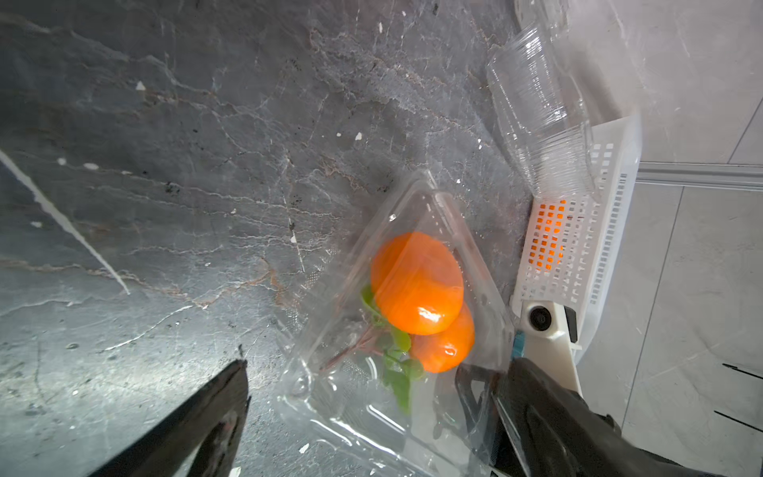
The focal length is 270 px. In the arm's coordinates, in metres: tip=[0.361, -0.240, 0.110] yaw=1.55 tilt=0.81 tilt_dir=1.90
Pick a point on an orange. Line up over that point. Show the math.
Orange: pixel (451, 351)
Spot straight below the gripper: (270, 293)
Error right in the image ≈ 0.101 m
Error up in the image ≈ -0.055 m
Image right, in the arm's axes = (cos(yaw), sin(yaw)) = (cos(1.55), sin(1.55)) = (0.021, 1.000)
Image up, in the arm's axes = (-sin(yaw), cos(yaw)) = (-1.000, 0.021)
Move = error right × image right + error up × image up = 0.101 × (0.021, 1.000) + (-0.055) × (-1.000, 0.021) = (0.057, 0.100) m
Target = tip + move = (0.361, -0.240) + (0.057, 0.100) = (0.418, -0.140) m
Length of the move = √(0.057² + 0.100²) = 0.115 m
Lined up before moving (within 0.02 m)? 0.115 ≥ 0.02, so no
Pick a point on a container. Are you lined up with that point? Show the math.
Container: pixel (359, 424)
Spot straight below the gripper: (270, 293)
Error right in the image ≈ 0.068 m
Error up in the image ≈ -0.143 m
Image right, in the arm's axes = (cos(yaw), sin(yaw)) = (cos(1.55), sin(1.55)) = (0.021, 1.000)
Image up, in the arm's axes = (-sin(yaw), cos(yaw)) = (-1.000, 0.021)
Move = error right × image right + error up × image up = 0.068 × (0.021, 1.000) + (-0.143) × (-1.000, 0.021) = (0.144, 0.065) m
Target = tip + move = (0.361, -0.240) + (0.144, 0.065) = (0.505, -0.175) m
Length of the move = √(0.144² + 0.065²) = 0.158 m
Lined up (within 0.02 m)? 0.158 ≥ 0.02, so no
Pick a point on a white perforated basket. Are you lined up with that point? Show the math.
White perforated basket: pixel (576, 227)
Spot straight below the gripper: (270, 293)
Error right in the image ≈ 0.397 m
Error up in the image ≈ -0.012 m (measured parallel to the ground, though from here the point appears above the landing spot)
Image right, in the arm's axes = (cos(yaw), sin(yaw)) = (cos(1.55), sin(1.55)) = (0.021, 1.000)
Image up, in the arm's axes = (-sin(yaw), cos(yaw)) = (-1.000, 0.021)
Move = error right × image right + error up × image up = 0.397 × (0.021, 1.000) + (-0.012) × (-1.000, 0.021) = (0.020, 0.397) m
Target = tip + move = (0.361, -0.240) + (0.020, 0.397) = (0.381, 0.157) m
Length of the move = √(0.020² + 0.397²) = 0.398 m
Lined up (within 0.02 m)? 0.398 ≥ 0.02, so no
